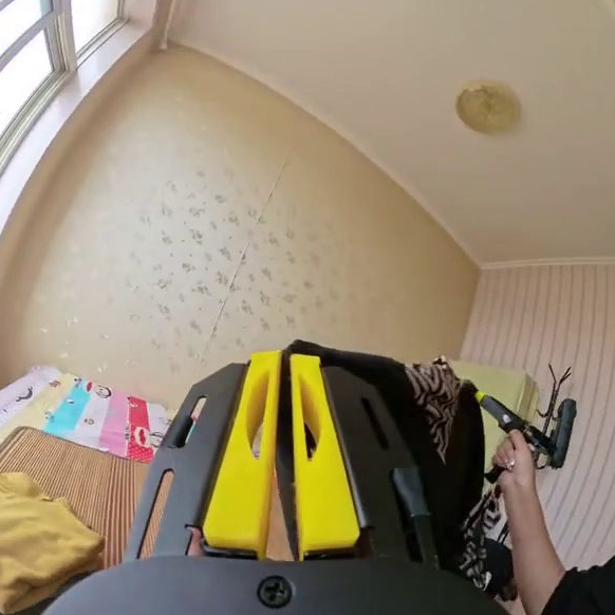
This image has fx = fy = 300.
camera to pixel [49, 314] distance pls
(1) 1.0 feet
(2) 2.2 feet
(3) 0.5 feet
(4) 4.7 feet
(4) 4.7 feet

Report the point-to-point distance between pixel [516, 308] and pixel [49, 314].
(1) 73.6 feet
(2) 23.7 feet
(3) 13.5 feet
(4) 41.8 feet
(3) 13.5 feet

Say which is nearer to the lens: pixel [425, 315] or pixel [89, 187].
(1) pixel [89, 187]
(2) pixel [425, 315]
(1) pixel [89, 187]

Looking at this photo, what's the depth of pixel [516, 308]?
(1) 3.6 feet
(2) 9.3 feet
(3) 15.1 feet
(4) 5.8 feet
(2) 9.3 feet

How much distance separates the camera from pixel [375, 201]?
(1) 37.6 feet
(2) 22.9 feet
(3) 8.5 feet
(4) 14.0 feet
(3) 8.5 feet

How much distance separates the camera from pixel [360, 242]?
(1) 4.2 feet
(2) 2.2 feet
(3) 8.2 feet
(3) 8.2 feet

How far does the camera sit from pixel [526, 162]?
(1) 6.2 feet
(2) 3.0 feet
(1) 6.2 feet

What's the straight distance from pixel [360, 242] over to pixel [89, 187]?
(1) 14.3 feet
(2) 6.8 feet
(2) 6.8 feet

